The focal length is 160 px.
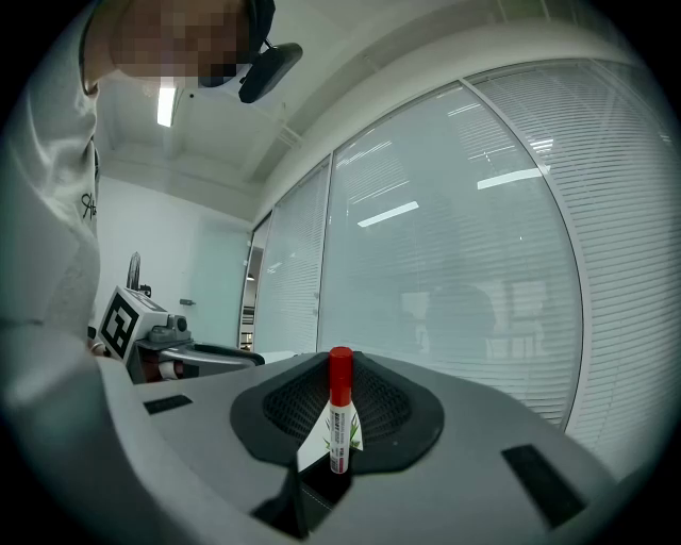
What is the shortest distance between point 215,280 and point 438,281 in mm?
2643

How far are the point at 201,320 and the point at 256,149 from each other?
266.3 centimetres

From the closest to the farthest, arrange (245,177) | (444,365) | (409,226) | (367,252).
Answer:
(444,365) < (409,226) < (367,252) < (245,177)

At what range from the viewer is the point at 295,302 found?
1068 mm

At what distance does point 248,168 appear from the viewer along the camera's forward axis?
225.0 cm

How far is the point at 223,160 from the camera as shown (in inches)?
83.52

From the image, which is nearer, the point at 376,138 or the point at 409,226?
the point at 409,226

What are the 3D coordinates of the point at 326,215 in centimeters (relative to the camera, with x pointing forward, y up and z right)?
(100.8, 38.2, -10.5)

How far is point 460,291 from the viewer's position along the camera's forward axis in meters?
0.445

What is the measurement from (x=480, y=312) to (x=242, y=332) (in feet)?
8.984

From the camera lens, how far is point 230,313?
208.2 centimetres

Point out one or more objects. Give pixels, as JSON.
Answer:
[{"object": "pen", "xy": [338, 405]}]

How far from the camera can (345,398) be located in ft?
0.296

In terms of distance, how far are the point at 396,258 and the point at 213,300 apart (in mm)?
2487

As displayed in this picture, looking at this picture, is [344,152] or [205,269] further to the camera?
[205,269]

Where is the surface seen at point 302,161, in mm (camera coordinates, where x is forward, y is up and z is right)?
(1557, 1265, -442)

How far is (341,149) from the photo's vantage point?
1.089 m

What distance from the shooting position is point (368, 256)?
72.5 cm
